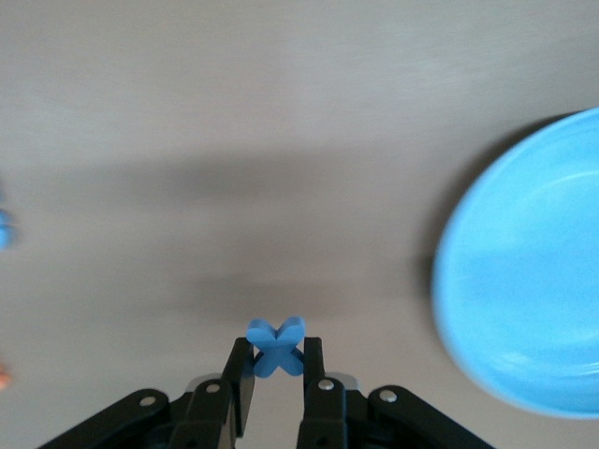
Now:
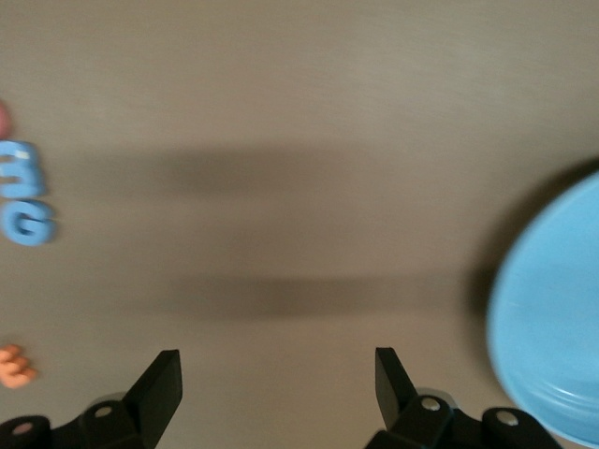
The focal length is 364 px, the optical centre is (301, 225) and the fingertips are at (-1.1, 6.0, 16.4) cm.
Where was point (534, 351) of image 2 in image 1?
[488, 329]
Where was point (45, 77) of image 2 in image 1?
out of view
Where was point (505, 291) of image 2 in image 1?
[446, 274]
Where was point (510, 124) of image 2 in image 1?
[441, 101]
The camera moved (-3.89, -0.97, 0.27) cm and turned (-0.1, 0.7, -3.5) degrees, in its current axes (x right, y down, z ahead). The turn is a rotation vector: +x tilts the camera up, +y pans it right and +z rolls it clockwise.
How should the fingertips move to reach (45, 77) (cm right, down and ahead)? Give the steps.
Same point in image 1: out of view, so can't triangulate
Depth by eye: about 22.2 cm
Right of the camera: about -15.9 cm
Down from the camera: about -9.2 cm
Offset = (right, down, depth) - fingertips = (-15.9, -9.2, 22.2) - (-1.1, 6.0, 16.4) = (-14.8, -15.2, 5.8) cm
Would closing now pinch that exact spot? no
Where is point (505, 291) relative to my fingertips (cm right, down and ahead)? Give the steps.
Same point in image 1: (446, 274)
Lens distortion: small
With the camera's turn undone = (446, 274) rotated by (0.1, -0.7, 3.5) degrees = (438, 282)
Parallax in x = 438 - 505 = -67 px
Pixels from centre = 438 - 301 = 137 px
Depth = (focal length * move right - pixels from centre * move ahead) / parallax = (364 * (-3.89) - 137 * 0.27) / (-67) = (-1415.96 - 36.99) / (-67) = -1452.95 / (-67) = 21.7 cm
Right of the camera: about 12.3 cm
Down from the camera: about 4.0 cm
Offset = (right, down, depth) - fingertips = (12.3, 4.0, 21.7) - (-1.1, 6.0, 16.4) = (13.4, -2.0, 5.3) cm
Would closing now pinch that exact spot? no
